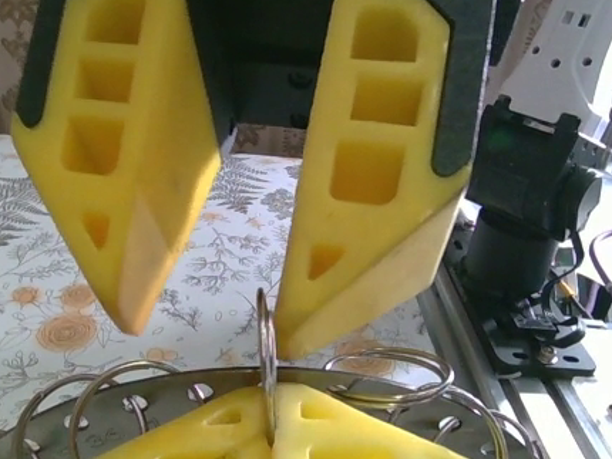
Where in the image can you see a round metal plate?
(87, 439)

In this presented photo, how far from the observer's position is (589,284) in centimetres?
49.7

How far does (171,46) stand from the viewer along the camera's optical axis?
0.327 feet

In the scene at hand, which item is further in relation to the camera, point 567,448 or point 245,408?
point 567,448

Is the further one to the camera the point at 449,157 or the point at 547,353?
the point at 547,353

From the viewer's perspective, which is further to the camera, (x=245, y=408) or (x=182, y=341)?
(x=182, y=341)

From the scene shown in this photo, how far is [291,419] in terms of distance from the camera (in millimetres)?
79

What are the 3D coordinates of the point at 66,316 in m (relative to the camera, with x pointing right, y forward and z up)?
(-0.170, 0.381, -0.062)

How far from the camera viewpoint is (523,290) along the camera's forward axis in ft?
1.422

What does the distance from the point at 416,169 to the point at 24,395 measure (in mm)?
313

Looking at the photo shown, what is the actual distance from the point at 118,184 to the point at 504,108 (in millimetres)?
354

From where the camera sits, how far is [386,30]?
0.310 feet

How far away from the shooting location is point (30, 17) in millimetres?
638

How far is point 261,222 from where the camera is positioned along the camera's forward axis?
1.746 feet

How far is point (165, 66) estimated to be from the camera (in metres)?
0.097

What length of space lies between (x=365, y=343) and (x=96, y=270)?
0.326 meters

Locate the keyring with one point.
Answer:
(268, 340)

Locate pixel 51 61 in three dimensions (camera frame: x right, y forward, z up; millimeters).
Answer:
(-46, 95, 30)

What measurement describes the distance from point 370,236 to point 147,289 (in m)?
0.043
